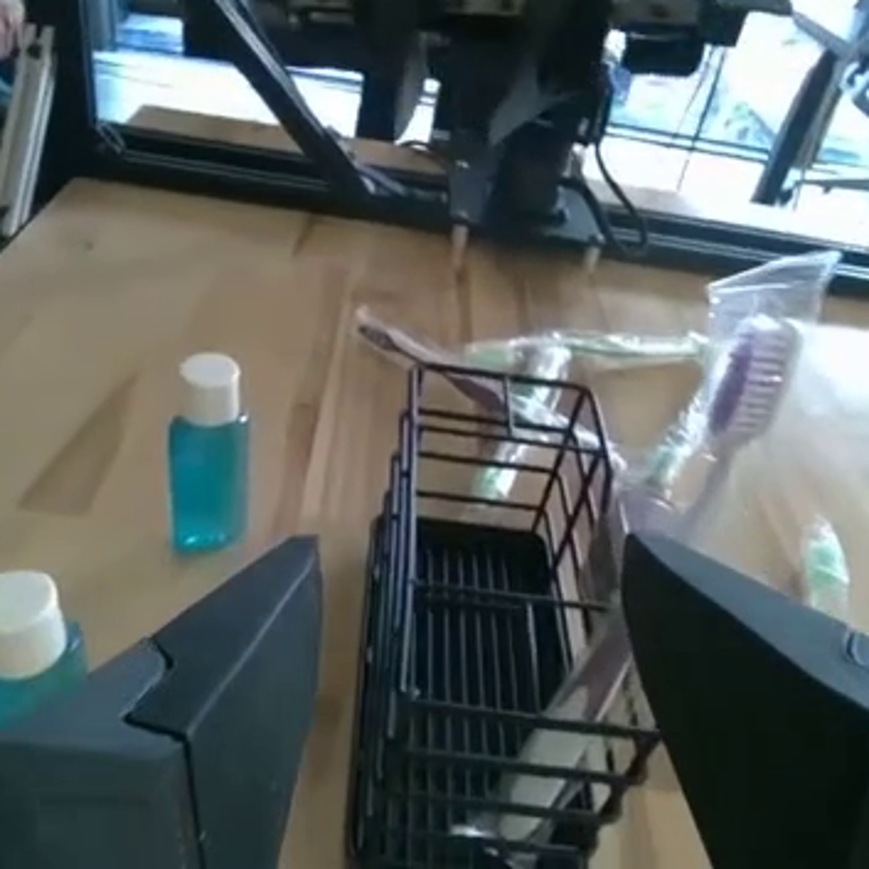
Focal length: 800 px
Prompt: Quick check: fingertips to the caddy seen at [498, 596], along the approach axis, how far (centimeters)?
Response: 18.9 cm.

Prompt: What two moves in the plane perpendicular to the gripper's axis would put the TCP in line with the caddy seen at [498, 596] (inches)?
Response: 1.0 in to the right, then 5.0 in down.

